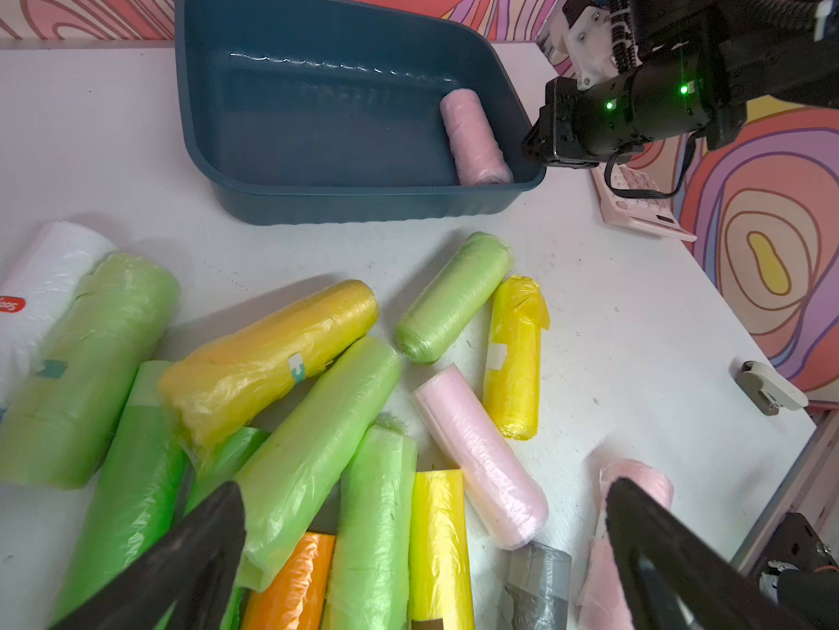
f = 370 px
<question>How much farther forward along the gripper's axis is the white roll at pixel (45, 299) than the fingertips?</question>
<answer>5.7 inches</answer>
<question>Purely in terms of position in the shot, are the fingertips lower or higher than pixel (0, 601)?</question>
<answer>Higher</answer>
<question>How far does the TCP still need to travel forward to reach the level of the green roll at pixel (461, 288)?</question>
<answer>9.6 inches</answer>
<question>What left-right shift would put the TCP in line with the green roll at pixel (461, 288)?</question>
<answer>1.5 inches right</answer>
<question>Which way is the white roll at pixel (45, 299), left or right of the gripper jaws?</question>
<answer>Left</answer>
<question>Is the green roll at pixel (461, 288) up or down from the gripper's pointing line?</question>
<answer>Down</answer>
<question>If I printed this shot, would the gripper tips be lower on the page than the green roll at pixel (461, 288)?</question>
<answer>Yes</answer>
